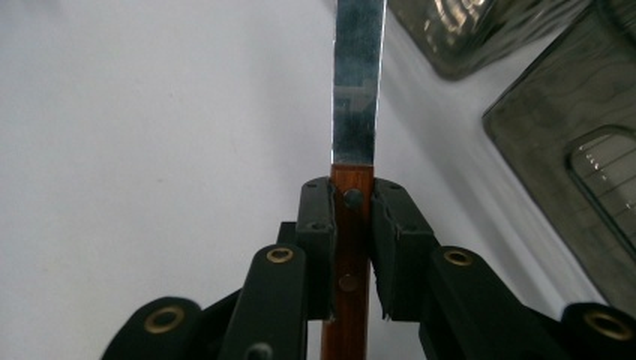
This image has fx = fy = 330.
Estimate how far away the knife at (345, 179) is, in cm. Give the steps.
Physical size ≈ 1.2 cm
Edges: (330, 178), (372, 181)
Size in the image = √((372 − 330)² + (181 − 178)²) = 42 px
Distance from the camera = focal length × physical size ÷ size in the image = 330 × 1.2 ÷ 42 = 9.4 cm
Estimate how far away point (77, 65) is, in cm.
18.6
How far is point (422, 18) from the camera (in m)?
0.157
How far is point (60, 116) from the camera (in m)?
0.178
